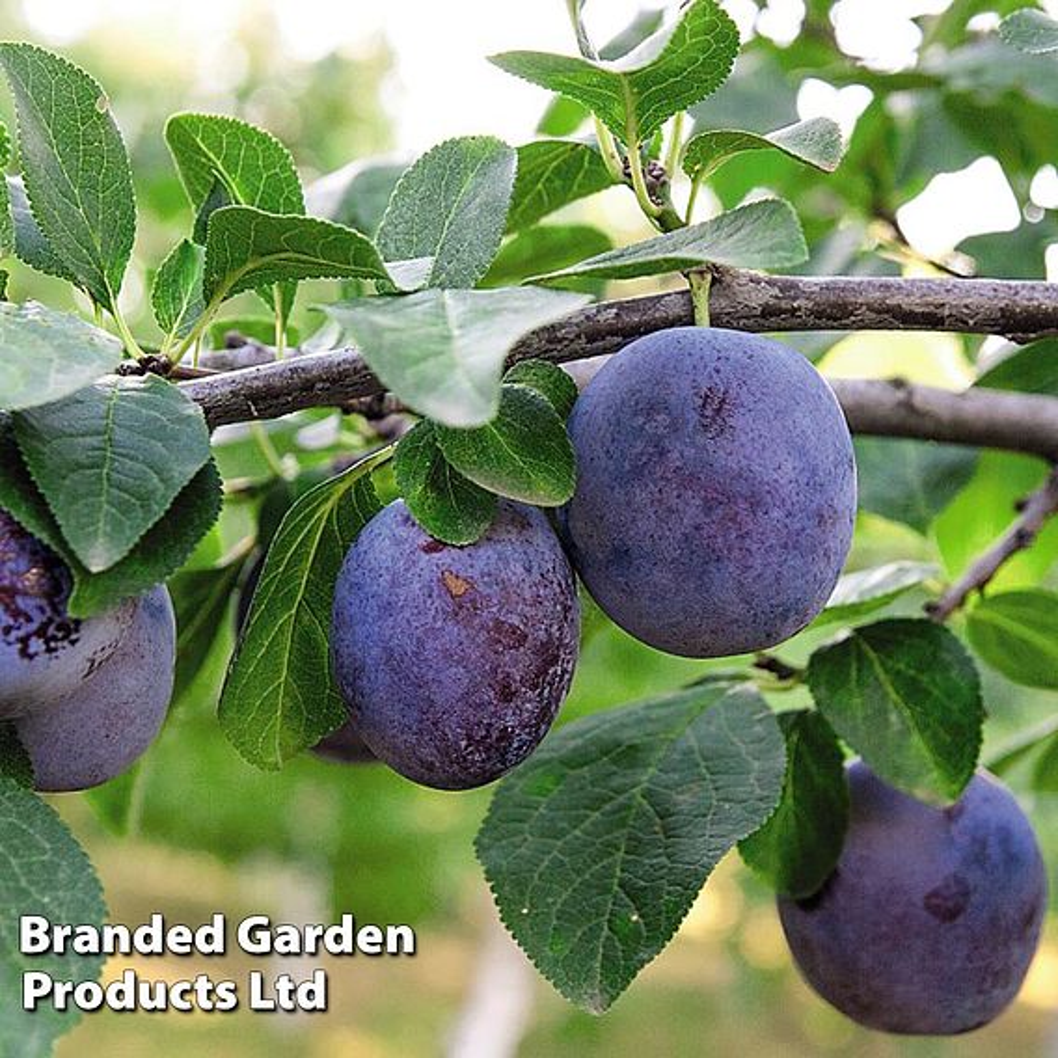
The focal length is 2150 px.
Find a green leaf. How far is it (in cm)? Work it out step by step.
Position in the image: (626, 829)
Edges: (522, 945), (753, 691)
Size in pixels = √((753 - 522)² + (945 - 691)²) = 343 px
Real size ≈ 5.9 cm
Depth = focal length · real size / size in pixels = 2150 · 5.9 / 343 = 37.0 cm
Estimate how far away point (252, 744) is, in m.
0.330
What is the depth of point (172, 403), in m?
0.297
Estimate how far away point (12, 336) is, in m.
0.284
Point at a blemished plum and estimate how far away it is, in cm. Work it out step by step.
Position in the image: (708, 492)
Edges: (701, 328), (719, 656)
Size in pixels = √((719 - 701)² + (656 - 328)²) = 328 px
Real size ≈ 4.7 cm
Depth = focal length · real size / size in pixels = 2150 · 4.7 / 328 = 30.8 cm
